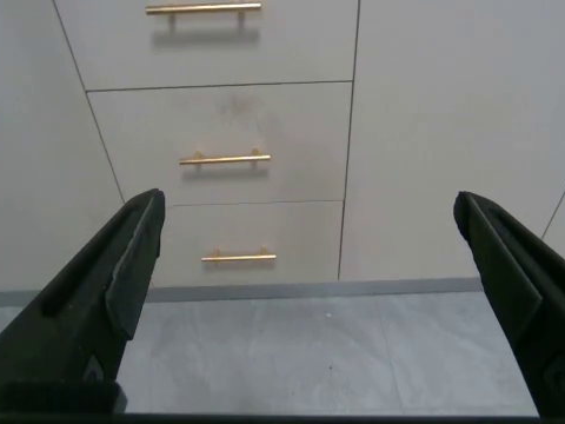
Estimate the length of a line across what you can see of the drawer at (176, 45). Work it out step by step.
True size ≈ 41.3 cm
Opposite edges: (71, 45), (353, 45)
Size in the image = 353 − 71 = 282 px
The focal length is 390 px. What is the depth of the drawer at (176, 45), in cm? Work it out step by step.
Depth = focal length × true size ÷ size in the image = 390 × 41.3 ÷ 282 = 57.1 cm
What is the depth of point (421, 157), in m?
0.726
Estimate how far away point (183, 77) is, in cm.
59.5
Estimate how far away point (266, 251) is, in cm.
86.3
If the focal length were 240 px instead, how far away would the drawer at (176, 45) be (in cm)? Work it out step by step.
Depth = focal length × true size ÷ size in the image = 240 × 41.3 ÷ 282 = 35.1 cm
